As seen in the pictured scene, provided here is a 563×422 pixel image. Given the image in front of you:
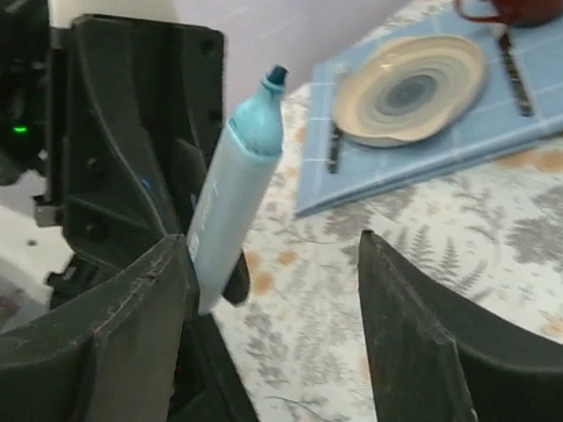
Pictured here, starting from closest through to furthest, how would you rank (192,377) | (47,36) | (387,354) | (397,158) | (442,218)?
(387,354)
(47,36)
(442,218)
(192,377)
(397,158)

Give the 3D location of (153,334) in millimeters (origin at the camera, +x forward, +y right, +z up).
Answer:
(107, -25, -24)

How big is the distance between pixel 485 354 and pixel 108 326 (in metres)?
0.055

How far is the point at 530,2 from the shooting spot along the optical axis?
581 millimetres

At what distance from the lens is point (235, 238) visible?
0.591 ft

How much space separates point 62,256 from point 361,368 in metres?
0.286

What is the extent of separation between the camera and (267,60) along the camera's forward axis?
32.00 inches

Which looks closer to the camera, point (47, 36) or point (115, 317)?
point (115, 317)

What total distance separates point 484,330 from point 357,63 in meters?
0.699

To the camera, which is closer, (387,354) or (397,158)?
(387,354)

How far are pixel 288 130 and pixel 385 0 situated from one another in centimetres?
28.6

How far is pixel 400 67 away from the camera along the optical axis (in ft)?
2.242

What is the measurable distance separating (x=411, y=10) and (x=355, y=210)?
0.397 m

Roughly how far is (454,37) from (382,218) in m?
0.265

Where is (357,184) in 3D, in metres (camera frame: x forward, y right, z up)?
(0.577, 0.082, 0.029)

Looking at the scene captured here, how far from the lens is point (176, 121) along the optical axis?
23.3 centimetres

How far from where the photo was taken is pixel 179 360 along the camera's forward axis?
56.3 centimetres

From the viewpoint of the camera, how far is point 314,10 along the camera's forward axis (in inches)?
31.56

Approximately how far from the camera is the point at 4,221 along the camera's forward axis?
1.604 ft

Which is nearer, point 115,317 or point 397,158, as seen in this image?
point 115,317

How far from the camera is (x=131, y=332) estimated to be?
0.302 ft

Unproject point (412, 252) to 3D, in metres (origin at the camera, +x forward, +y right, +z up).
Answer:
(0.500, 0.121, -0.038)

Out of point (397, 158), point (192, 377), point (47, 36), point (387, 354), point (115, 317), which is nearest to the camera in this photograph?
point (115, 317)
